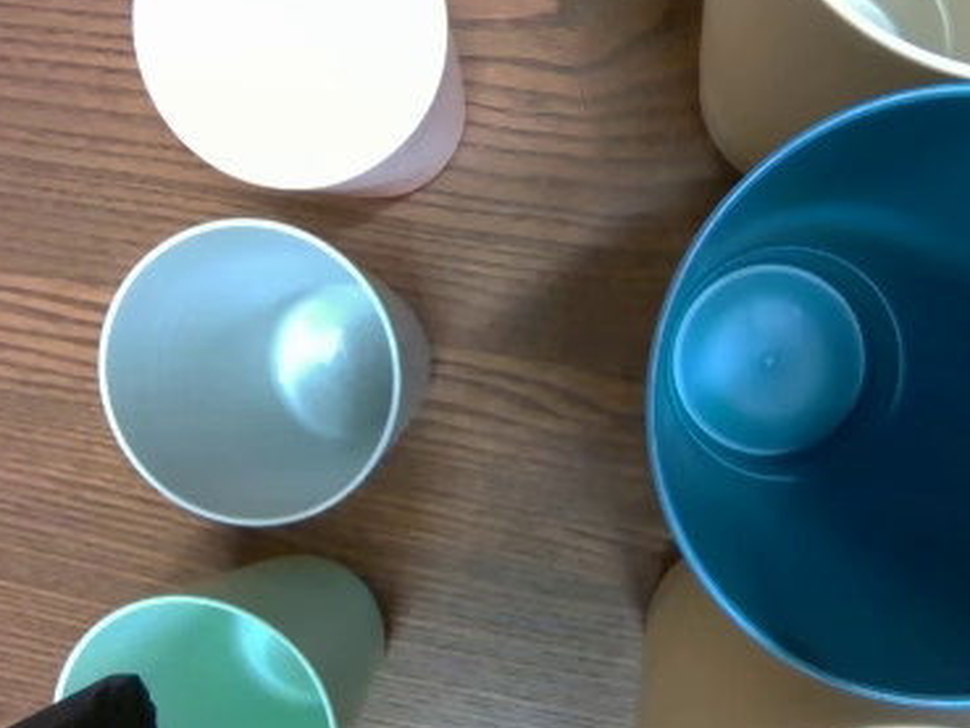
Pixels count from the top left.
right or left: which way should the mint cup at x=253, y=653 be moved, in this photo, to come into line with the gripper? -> right
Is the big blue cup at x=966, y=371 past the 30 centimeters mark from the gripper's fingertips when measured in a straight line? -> Nope
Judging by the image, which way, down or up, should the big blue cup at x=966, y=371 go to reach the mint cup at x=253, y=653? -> down
